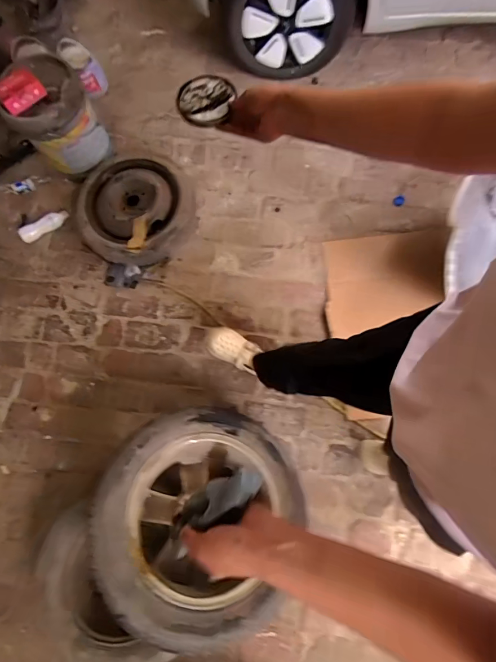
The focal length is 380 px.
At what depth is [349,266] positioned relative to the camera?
1.440 meters

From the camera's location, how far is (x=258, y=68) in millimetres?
1613

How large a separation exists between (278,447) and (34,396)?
0.899 meters

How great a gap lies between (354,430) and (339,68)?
1.477 metres

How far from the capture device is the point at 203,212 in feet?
4.904

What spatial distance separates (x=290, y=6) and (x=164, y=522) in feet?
5.776

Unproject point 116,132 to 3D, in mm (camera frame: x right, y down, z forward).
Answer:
(-559, -844, 1600)

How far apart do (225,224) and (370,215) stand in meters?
0.585

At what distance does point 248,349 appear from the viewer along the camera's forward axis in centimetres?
125.3

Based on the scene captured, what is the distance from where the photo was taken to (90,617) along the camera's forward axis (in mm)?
1070

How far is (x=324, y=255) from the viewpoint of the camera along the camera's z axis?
1.444 meters

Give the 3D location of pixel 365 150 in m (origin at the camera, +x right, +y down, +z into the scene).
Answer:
(0.141, -0.216, 0.451)

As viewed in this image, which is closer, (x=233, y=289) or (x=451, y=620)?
(x=451, y=620)

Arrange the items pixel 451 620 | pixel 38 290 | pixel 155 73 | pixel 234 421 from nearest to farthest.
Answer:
pixel 451 620
pixel 234 421
pixel 38 290
pixel 155 73

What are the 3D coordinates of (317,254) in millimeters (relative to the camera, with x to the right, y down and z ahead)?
(265, -293, 1444)

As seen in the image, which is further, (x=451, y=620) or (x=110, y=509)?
(x=110, y=509)

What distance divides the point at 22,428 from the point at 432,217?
1.714 metres

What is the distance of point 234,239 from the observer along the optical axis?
1.488m

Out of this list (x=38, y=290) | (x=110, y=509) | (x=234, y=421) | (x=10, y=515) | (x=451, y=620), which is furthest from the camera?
(x=38, y=290)

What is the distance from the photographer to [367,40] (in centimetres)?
153.0

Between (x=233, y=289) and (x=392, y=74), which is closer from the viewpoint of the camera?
(x=233, y=289)

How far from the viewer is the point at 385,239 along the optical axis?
1.459 m

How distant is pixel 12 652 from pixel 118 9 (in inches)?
97.78
